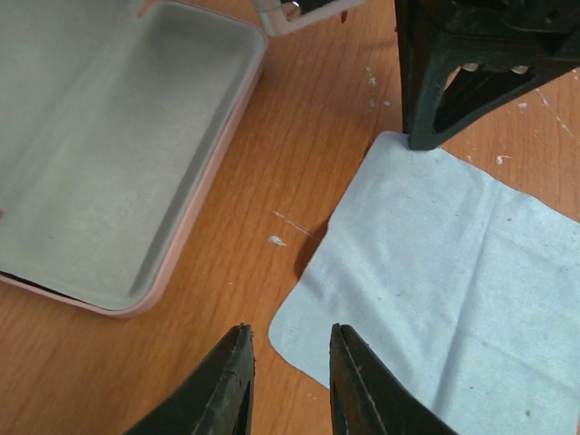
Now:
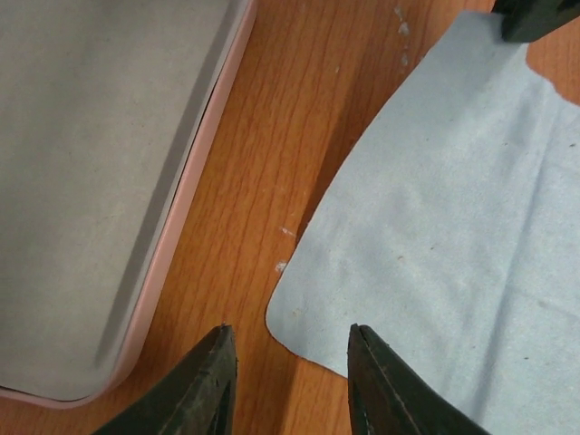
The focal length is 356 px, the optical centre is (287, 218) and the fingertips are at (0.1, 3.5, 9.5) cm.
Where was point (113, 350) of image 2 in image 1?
[144, 286]
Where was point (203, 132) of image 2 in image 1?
[221, 142]
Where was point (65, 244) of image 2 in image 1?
[114, 209]
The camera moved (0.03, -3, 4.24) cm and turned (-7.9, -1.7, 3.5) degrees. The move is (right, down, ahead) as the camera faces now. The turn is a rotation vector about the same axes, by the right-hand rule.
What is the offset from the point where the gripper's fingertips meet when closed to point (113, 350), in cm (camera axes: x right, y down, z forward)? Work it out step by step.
Same point in image 1: (144, 286)
Lens distortion: small
Without the rotation = (144, 286) rotated by (7.9, 1.7, -3.5) degrees = (161, 244)
Parallax in y = 244 - 350 = -106 px
Pixels from centre = 244 - 218 = 26 px
Depth = (focal length × move down - pixels from centre × move ahead) / parallax = (356 × (-3) - 26 × 4.24) / (-106) = (-1068 - 110.24) / (-106) = -1178.24 / (-106) = 11.1 cm
Right of the camera = (x - centre x) × depth / focal length = (113 - 287) × 11.1 / 356 = -5.4 cm
Down from the camera = (y - centre y) × depth / focal length = (350 - 218) × 11.1 / 356 = 4.1 cm
From the fingertips = (right, down, depth) - fingertips = (-5.4, 4.1, 11.1) - (0.1, 3.5, 9.5) = (-5.5, 0.6, 1.6) cm
Is that point where the fingertips would close? no
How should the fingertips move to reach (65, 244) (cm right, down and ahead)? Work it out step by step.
Same point in image 1: (114, 209)
Lens distortion: small
Without the rotation = (114, 209) rotated by (7.9, 1.7, -3.5) degrees = (123, 170)
Parallax in y = 170 - 244 = -74 px
Pixels from centre = 170 - 218 = -48 px
Depth = (focal length × move down - pixels from centre × move ahead) / parallax = (356 × (-3) - (-48) × 4.24) / (-74) = (-1068 - (-203.52)) / (-74) = -864.48 / (-74) = 11.7 cm
Right of the camera = (x - centre x) × depth / focal length = (65 - 287) × 11.7 / 356 = -7.3 cm
Down from the camera = (y - centre y) × depth / focal length = (244 - 218) × 11.7 / 356 = 0.9 cm
From the fingertips = (right, down, depth) - fingertips = (-7.3, 0.9, 11.7) - (0.1, 3.5, 9.5) = (-7.4, -2.6, 2.2) cm
Is that point where the fingertips would close? no
